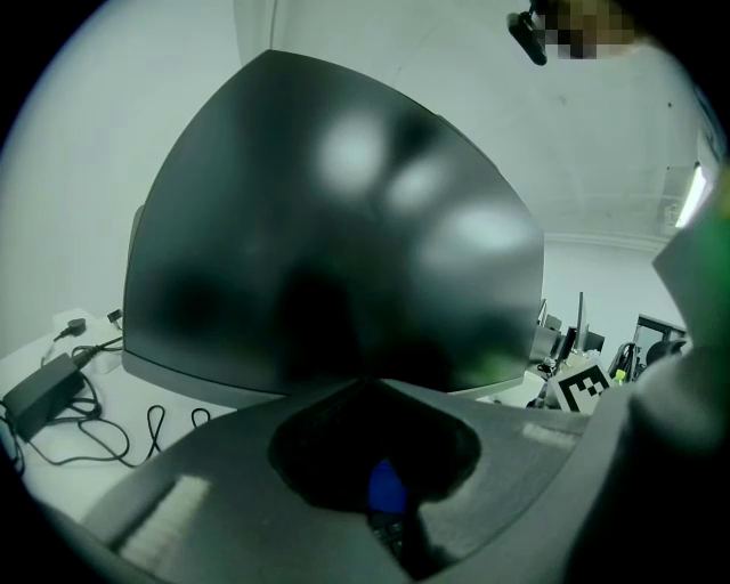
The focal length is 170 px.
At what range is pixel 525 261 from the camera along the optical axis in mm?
219

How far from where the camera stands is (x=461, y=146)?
0.149 metres

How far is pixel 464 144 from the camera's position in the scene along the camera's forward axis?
15.1cm
